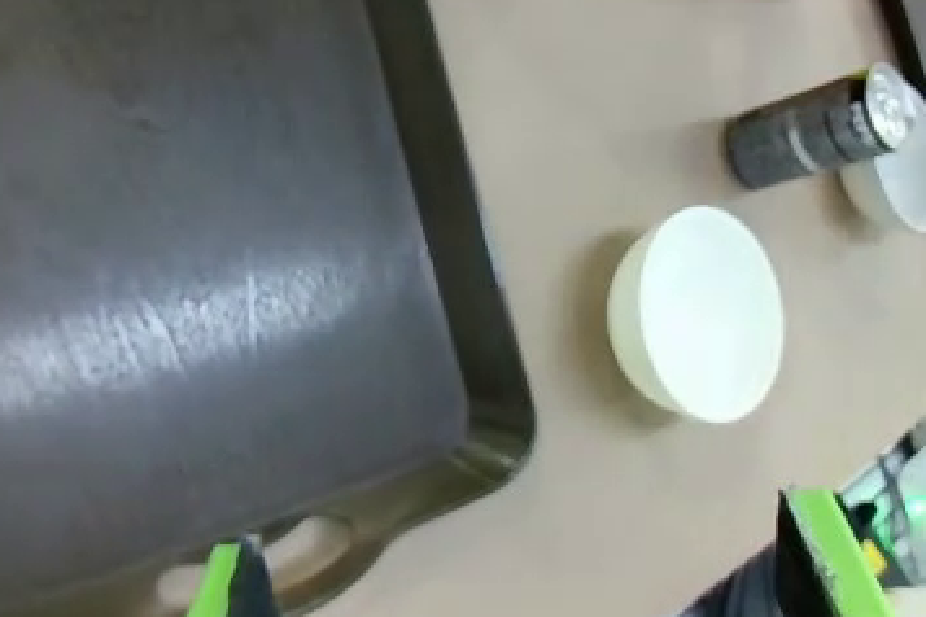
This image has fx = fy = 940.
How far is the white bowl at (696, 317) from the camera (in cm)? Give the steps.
True size: about 11.2 cm
Opposite edges: (695, 208), (695, 416)
Apparent size = 416 - 208 = 208 px
Depth = focal length * true size / apparent size = 940 * 11.2 / 208 = 50.6 cm
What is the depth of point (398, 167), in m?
0.449
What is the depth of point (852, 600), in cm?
10.0
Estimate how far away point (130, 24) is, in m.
0.384
